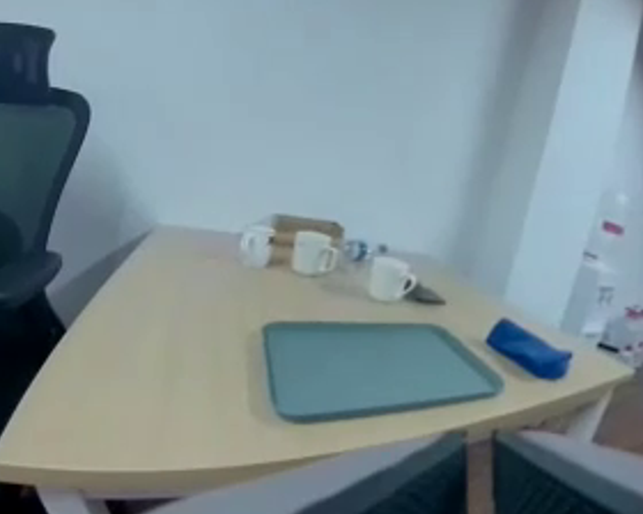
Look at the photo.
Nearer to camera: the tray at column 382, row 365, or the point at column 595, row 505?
the point at column 595, row 505

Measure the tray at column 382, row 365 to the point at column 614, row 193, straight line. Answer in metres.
2.124 m

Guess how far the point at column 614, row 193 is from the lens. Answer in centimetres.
163.5 cm

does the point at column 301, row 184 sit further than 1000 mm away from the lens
yes

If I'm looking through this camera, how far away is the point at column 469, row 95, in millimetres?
1313 mm

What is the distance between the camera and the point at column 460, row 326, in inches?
29.1 in

